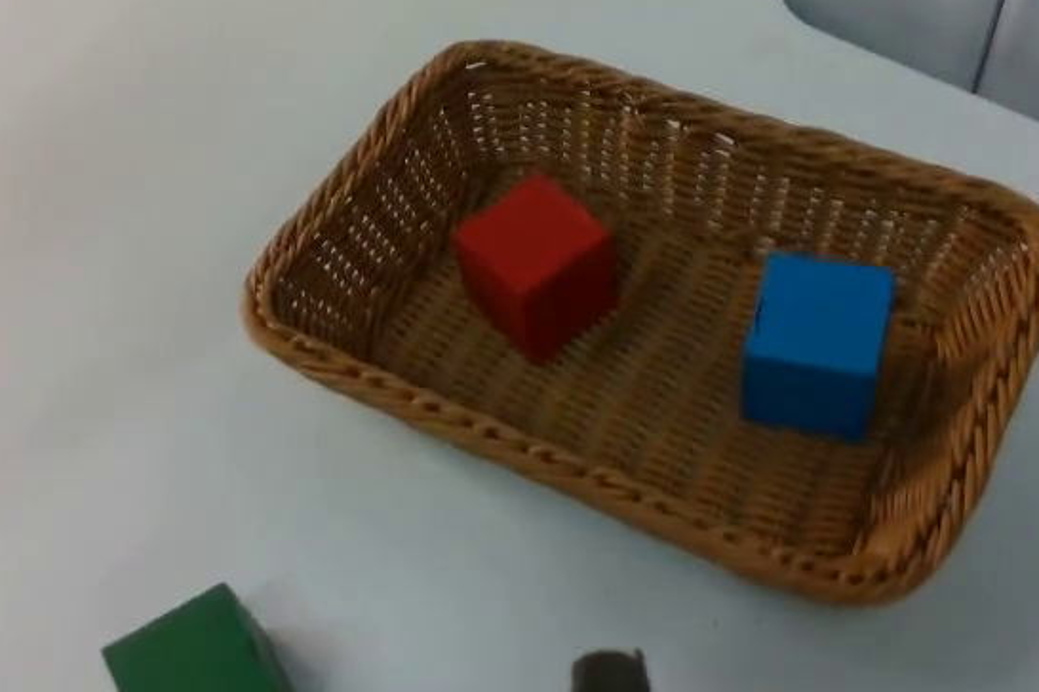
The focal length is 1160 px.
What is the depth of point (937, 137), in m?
0.566
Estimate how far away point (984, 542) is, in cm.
45.6
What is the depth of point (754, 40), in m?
0.614
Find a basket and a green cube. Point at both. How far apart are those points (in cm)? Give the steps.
Basket: pixel (560, 455), depth: about 42.2 cm
Green cube: pixel (204, 691), depth: about 40.5 cm
Difference across the image: about 14.8 cm
Depth difference = 42.2 - 40.5 = 1.7 cm
Straight-line distance = sqrt(difference across the image^2 + depth difference^2) = sqrt(14.8^2 + 1.7^2) = 14.9 cm
